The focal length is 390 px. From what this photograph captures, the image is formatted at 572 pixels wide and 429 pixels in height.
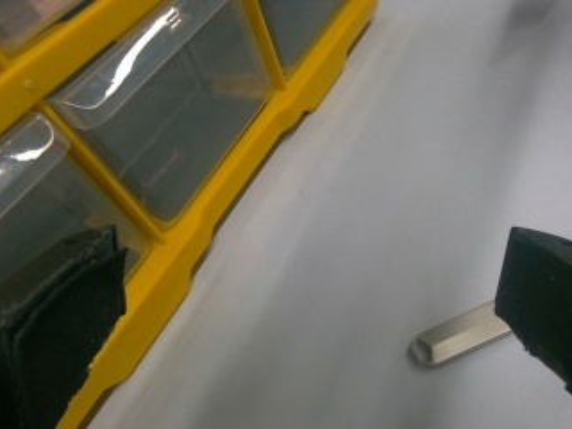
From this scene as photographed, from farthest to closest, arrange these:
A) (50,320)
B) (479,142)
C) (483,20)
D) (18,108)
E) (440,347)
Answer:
(483,20) > (479,142) > (440,347) > (18,108) > (50,320)

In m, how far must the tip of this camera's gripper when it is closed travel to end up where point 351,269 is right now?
0.07

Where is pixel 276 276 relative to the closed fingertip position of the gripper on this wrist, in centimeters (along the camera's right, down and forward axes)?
(-1.1, 2.2, 7.4)

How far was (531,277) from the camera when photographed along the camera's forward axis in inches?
3.23

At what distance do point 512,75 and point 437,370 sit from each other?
0.18 m

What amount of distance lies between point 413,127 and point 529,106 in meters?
0.06

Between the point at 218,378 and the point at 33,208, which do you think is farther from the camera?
the point at 218,378

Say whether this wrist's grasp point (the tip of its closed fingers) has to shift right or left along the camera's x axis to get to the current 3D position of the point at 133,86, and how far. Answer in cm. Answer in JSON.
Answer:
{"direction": "left", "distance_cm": 6.3}

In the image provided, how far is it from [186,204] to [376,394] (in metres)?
0.12

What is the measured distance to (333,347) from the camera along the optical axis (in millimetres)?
158

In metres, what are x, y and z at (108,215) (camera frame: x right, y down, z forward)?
(-0.074, 0.000, 0.160)

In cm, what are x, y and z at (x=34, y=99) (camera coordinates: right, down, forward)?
(-8.1, -3.7, 12.2)

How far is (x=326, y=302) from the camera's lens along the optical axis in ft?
0.56

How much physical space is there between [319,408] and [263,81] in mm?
174

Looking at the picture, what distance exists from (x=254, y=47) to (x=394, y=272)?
142mm

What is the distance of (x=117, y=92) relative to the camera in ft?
0.45

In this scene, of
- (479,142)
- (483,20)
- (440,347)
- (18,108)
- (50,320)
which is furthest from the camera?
(483,20)

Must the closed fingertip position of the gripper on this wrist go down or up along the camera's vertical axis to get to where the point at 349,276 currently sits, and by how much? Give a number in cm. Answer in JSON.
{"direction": "down", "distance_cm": 2.0}

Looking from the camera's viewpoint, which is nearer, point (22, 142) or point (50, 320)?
point (50, 320)

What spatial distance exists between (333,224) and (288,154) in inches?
2.51

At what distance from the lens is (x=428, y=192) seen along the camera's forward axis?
0.19 m

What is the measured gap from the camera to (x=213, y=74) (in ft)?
0.63

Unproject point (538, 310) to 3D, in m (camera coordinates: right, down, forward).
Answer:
(0.052, 0.020, 0.081)

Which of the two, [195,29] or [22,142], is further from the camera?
[195,29]

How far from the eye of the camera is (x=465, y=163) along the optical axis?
198mm

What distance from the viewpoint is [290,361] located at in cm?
15.9

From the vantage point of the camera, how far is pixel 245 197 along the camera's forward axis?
226mm
